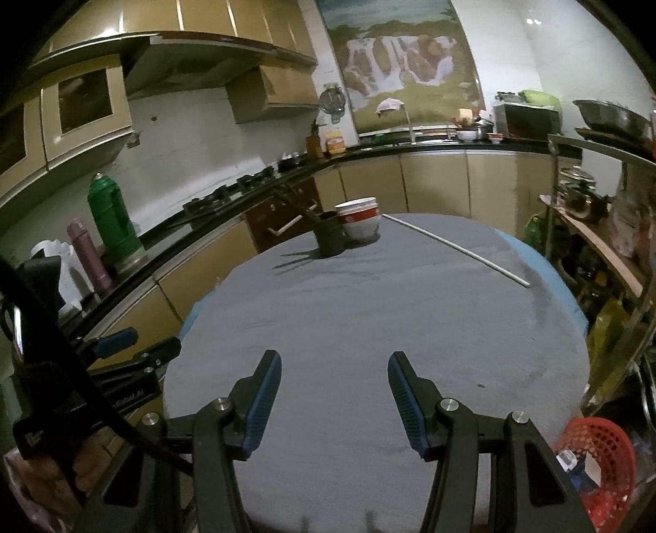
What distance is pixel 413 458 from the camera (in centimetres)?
21.5

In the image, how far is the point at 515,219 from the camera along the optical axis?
1.271 m

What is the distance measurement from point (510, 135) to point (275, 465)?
6.243ft

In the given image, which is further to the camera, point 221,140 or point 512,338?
point 221,140

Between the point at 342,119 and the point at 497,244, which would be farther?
the point at 342,119

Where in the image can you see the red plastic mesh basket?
(601,463)

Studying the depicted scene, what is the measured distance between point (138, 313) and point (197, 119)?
1.280 metres

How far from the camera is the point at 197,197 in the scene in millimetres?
1240

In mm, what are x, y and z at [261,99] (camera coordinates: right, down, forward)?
(-453, -1223, 1237)

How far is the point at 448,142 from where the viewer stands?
1268 mm

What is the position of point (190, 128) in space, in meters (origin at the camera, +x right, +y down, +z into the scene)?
(-0.837, -0.943, 1.089)

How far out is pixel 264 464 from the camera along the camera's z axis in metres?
0.243

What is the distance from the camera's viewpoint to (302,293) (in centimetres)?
53.9

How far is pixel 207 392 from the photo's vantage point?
0.360 metres

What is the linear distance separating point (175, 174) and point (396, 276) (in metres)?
1.290

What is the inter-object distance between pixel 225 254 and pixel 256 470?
72.5 centimetres

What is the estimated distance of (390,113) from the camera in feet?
5.078

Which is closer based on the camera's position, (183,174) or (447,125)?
(183,174)
